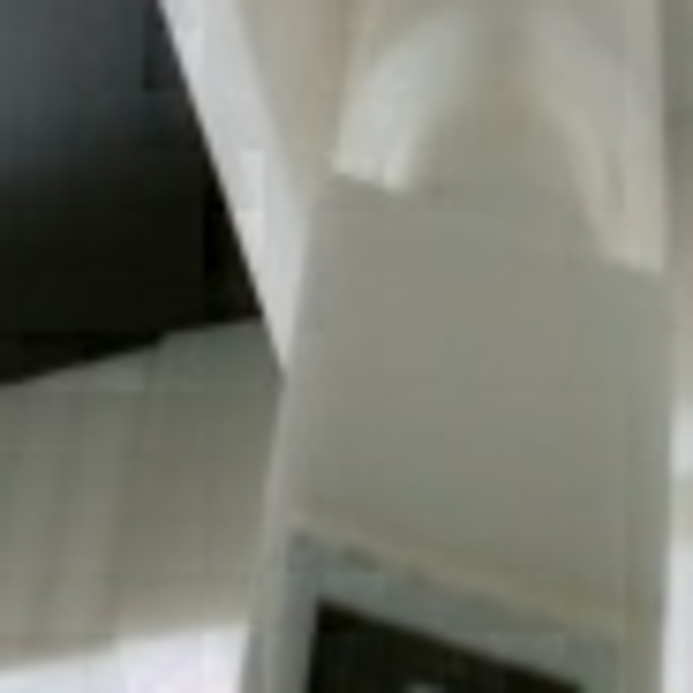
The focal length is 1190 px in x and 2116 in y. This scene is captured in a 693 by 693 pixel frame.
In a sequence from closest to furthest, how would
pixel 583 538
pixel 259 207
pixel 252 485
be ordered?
1. pixel 583 538
2. pixel 259 207
3. pixel 252 485

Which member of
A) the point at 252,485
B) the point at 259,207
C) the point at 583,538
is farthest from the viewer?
the point at 252,485

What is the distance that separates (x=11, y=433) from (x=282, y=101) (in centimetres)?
8.2

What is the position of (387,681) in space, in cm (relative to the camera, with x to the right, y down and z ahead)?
(0.3, 1.4, 8.5)

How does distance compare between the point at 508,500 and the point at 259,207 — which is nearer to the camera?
the point at 508,500

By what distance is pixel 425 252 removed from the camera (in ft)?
0.320

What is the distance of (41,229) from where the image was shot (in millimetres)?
172

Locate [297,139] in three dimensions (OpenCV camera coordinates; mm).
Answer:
(-5, -11, 119)

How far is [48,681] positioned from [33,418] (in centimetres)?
2.7

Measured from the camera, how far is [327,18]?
129 millimetres

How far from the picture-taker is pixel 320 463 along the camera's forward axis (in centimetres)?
9.1

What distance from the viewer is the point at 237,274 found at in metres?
0.171

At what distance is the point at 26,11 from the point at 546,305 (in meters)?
0.084

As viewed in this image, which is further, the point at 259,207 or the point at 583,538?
the point at 259,207

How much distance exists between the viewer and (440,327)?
95 mm

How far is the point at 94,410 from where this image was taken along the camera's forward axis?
17.9cm

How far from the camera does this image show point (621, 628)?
0.285 feet

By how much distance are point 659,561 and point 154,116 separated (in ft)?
0.294

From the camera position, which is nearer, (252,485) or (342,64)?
(342,64)

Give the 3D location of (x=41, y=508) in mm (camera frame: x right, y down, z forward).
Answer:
(-43, 13, 175)

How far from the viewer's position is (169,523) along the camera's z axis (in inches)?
6.50

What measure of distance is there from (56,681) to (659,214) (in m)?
0.091
